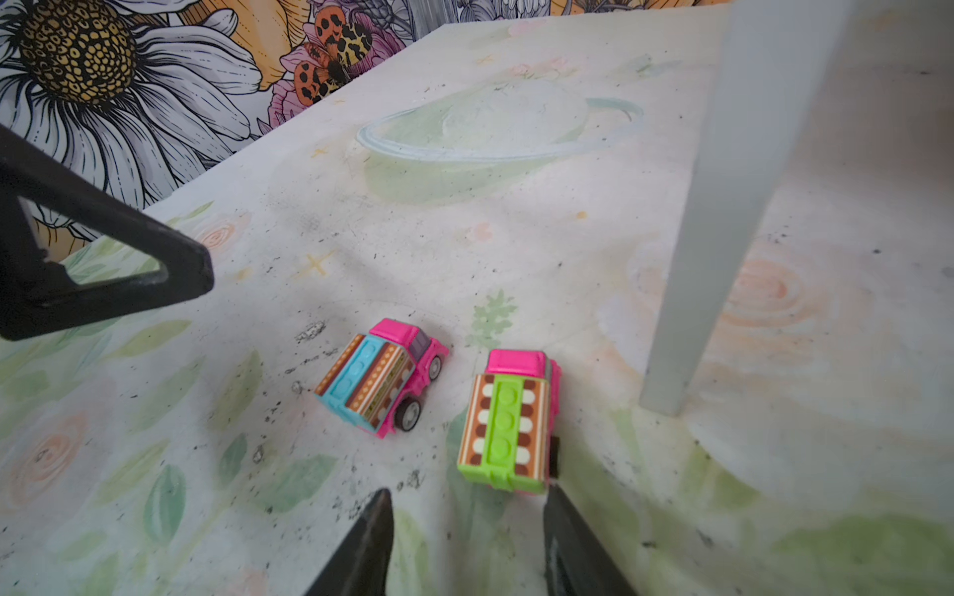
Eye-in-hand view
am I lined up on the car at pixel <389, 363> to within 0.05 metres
yes
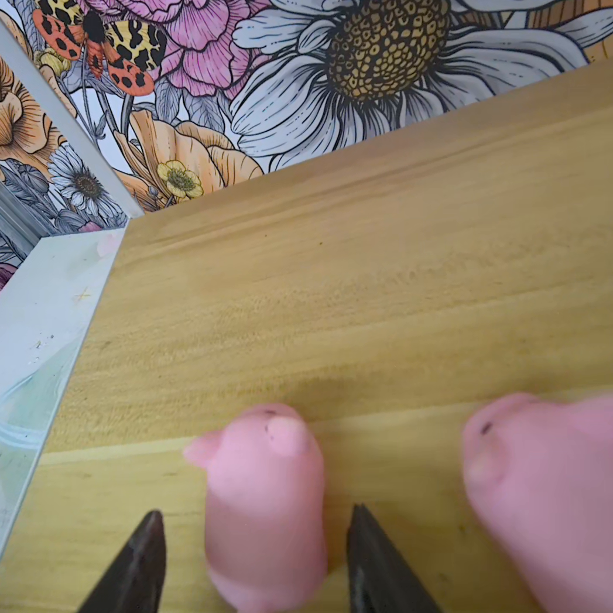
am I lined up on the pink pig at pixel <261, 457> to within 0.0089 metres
no
